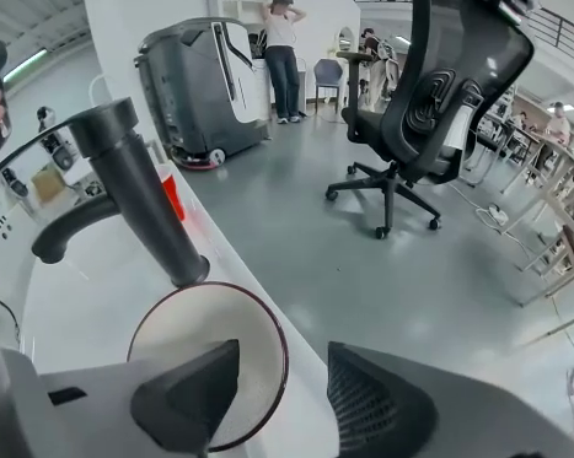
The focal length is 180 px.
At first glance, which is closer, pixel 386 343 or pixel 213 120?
pixel 386 343

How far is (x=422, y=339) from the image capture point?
53.7 centimetres

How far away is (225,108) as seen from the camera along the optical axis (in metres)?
1.224

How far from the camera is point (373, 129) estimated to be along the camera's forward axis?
68.1 cm

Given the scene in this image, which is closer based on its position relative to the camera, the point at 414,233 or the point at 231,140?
the point at 414,233

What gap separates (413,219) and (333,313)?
2.525 feet

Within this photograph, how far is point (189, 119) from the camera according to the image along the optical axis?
1.127m

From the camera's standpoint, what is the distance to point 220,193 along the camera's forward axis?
1.143m

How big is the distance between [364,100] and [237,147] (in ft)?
10.524

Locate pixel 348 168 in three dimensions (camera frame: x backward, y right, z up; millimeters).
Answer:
(-1297, 442, 441)

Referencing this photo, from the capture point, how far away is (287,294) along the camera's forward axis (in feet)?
2.251

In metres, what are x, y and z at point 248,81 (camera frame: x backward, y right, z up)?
(-1.257, -0.285, 1.159)

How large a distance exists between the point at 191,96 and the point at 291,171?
2.809 ft

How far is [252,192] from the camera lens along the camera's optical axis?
1.141m

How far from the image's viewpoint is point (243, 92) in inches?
49.94

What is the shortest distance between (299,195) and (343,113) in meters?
0.522

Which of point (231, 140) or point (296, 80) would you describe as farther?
point (296, 80)
